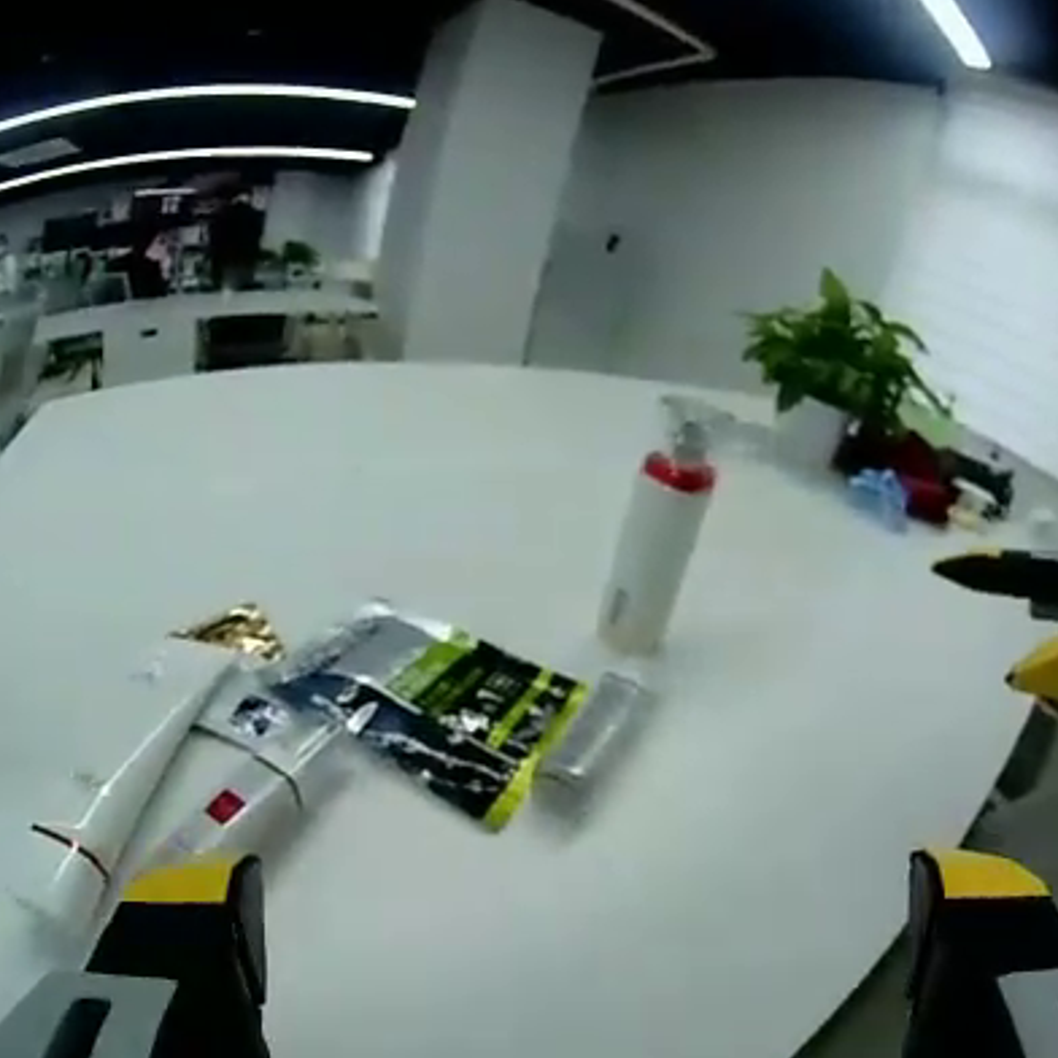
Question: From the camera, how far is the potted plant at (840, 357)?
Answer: 89.3 cm

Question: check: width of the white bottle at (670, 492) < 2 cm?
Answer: no

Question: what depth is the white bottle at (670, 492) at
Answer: 32.0 cm

